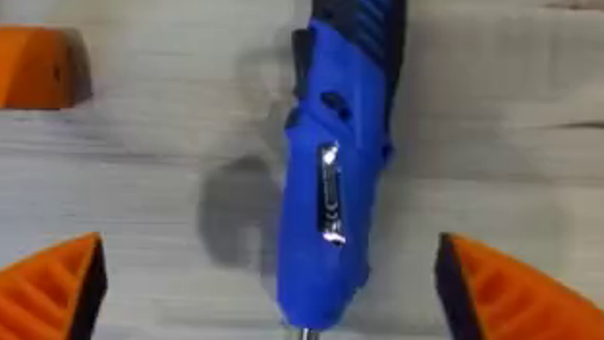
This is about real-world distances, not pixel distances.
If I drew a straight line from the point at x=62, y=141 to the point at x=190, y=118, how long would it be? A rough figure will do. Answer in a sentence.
They're about 7 centimetres apart.
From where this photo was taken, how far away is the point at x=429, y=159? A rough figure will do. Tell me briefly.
Roughly 39 centimetres from the viewpoint.
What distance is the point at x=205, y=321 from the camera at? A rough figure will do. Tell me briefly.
39 centimetres or so.
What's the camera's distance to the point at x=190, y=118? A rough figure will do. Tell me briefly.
Somewhere near 38 centimetres.
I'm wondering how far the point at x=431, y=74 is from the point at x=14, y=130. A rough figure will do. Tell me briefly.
approx 23 centimetres
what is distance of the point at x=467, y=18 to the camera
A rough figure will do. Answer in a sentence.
It's about 38 centimetres away.
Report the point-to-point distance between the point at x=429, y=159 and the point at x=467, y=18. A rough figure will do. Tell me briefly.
About 8 centimetres, straight-line.
